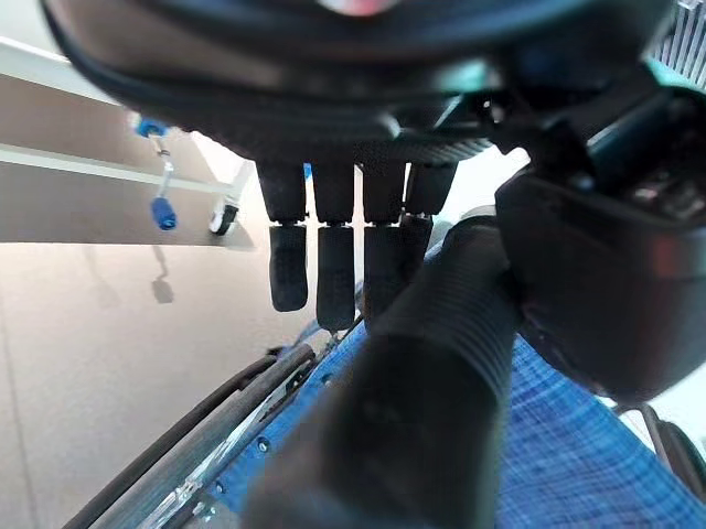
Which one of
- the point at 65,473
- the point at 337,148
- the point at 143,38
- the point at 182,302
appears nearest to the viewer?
the point at 143,38

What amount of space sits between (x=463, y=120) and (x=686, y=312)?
0.160 feet

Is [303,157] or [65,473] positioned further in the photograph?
[65,473]

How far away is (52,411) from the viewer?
0.536m

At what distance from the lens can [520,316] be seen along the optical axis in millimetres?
72

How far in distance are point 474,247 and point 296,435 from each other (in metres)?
0.055

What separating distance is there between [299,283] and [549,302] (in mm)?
91

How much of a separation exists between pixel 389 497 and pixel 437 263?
0.154 feet

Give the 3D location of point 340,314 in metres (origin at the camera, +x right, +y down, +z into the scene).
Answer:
(-0.011, 0.015, 0.128)

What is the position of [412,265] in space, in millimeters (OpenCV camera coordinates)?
(16, -4, 123)

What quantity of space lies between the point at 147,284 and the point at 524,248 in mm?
886

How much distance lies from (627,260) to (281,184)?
9.9cm

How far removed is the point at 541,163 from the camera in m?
0.061

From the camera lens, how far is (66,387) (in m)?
0.568

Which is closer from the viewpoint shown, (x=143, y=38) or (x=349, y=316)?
(x=143, y=38)

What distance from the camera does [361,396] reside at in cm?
4.3

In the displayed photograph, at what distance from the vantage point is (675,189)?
0.050m

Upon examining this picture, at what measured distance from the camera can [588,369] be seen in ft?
0.225

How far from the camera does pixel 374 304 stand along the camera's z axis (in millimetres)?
120

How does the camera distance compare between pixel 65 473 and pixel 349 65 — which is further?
pixel 65 473

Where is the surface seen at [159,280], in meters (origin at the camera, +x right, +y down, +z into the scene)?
(-0.493, 0.010, 0.793)

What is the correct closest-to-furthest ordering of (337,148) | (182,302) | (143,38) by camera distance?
1. (143,38)
2. (337,148)
3. (182,302)

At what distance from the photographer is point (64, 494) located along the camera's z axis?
47.4cm
